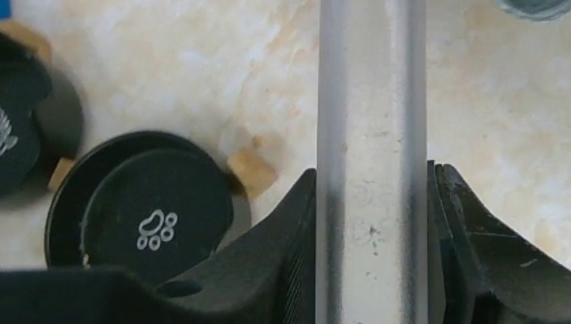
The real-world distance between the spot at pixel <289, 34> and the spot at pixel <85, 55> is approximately 6.7 in.
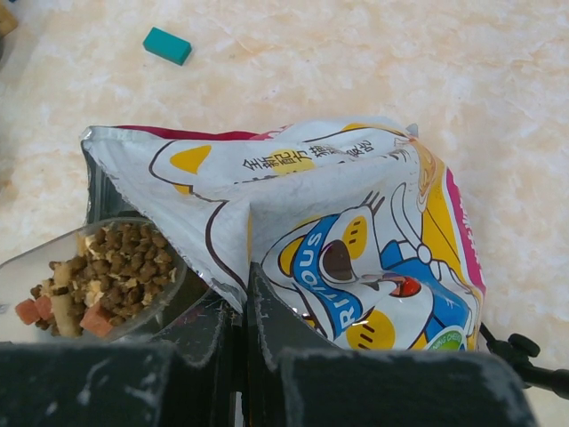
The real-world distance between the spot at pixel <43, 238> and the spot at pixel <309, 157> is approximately 13.0 in.
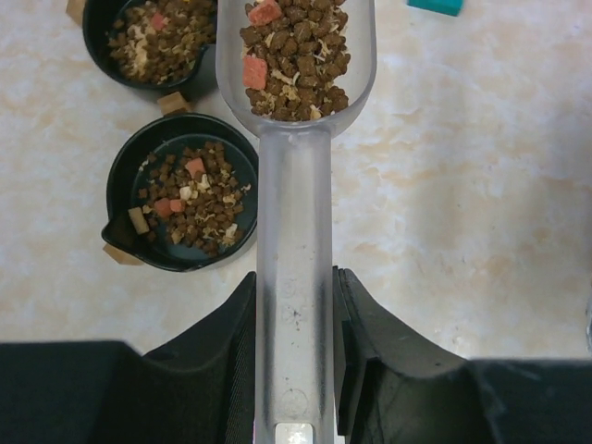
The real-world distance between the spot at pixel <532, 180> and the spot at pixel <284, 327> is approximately 12.9 in.
